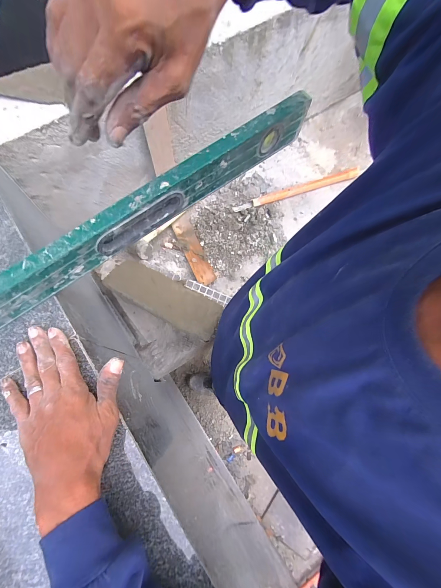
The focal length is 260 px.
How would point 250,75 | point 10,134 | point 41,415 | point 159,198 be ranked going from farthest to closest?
point 250,75, point 10,134, point 159,198, point 41,415

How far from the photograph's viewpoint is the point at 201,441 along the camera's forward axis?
1278 millimetres

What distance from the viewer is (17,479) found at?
24.7 centimetres

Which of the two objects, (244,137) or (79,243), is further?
(244,137)

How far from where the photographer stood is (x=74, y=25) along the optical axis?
0.605ft

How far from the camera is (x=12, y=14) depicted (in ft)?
3.58

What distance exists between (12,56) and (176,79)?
1.55 metres

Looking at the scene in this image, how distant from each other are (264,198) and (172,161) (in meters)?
0.32

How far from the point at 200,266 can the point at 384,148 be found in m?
0.60

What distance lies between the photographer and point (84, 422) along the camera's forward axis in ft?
0.78

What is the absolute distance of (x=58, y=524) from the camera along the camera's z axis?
186 millimetres

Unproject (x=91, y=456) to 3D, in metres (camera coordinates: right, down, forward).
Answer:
(-0.127, 0.160, 0.223)

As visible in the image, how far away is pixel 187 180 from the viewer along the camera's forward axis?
1.098 feet

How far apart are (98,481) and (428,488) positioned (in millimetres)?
250

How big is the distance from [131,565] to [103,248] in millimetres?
324

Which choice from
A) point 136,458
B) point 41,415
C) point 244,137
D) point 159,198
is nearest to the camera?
point 41,415

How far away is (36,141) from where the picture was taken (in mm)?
505

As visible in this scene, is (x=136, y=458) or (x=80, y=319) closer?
(x=136, y=458)

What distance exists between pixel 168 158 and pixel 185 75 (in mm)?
592

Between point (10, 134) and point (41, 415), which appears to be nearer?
point (41, 415)

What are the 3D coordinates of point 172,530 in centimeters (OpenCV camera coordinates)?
(-5.4, 25.8, 24.7)

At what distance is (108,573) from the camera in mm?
175

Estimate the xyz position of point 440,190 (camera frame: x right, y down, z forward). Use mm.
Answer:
(139, -63, 194)
